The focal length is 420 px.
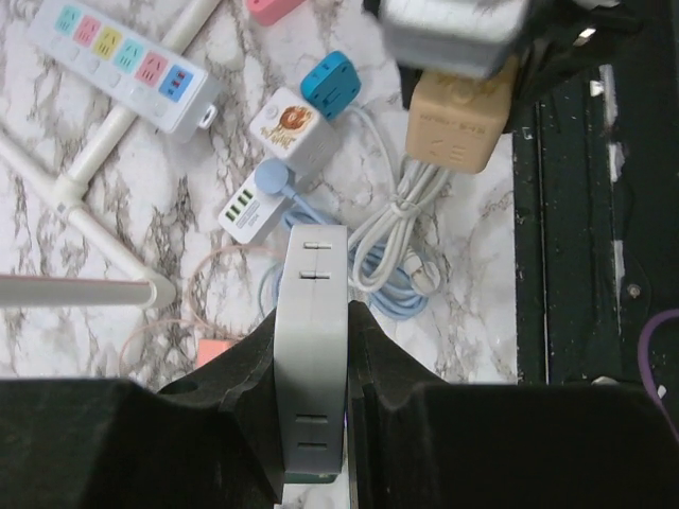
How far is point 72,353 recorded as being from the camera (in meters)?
0.523

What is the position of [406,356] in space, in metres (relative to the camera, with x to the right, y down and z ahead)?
(0.015, 0.022, 0.094)

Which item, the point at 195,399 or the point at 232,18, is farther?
the point at 232,18

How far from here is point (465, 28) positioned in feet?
0.380

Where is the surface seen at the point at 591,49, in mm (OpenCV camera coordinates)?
(100, -84, 165)

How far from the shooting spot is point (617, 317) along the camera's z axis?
0.394 meters

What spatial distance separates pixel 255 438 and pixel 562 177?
1.413 ft

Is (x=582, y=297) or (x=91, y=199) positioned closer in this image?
(x=582, y=297)

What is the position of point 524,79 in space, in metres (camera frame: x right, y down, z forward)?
(0.102, -0.101, 0.231)

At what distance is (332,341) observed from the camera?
0.093 metres

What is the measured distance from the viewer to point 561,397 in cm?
3.4

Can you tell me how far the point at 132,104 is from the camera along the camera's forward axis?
0.453m

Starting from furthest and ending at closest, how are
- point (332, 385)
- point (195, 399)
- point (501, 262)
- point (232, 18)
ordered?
1. point (232, 18)
2. point (501, 262)
3. point (332, 385)
4. point (195, 399)

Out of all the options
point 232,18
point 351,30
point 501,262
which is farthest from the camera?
point 232,18

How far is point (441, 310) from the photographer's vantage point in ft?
1.416

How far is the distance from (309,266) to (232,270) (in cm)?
39.3

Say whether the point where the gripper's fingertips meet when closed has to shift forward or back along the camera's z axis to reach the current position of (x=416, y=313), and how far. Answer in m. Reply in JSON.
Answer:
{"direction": "forward", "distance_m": 0.275}

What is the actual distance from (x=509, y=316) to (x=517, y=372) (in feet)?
0.184

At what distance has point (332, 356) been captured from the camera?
92 mm

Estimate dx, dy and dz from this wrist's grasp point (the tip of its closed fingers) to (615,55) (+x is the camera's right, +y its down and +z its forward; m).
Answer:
(0.116, -0.100, 0.015)

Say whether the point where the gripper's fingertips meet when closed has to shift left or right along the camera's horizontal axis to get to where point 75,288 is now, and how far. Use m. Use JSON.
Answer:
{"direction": "left", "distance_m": 0.221}

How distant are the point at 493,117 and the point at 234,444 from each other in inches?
8.89

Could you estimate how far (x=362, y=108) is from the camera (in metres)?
0.466

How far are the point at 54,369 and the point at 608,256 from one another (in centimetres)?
65.7

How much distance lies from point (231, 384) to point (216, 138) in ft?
1.558

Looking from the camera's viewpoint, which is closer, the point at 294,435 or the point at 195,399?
the point at 195,399

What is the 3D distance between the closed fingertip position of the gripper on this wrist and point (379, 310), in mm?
295
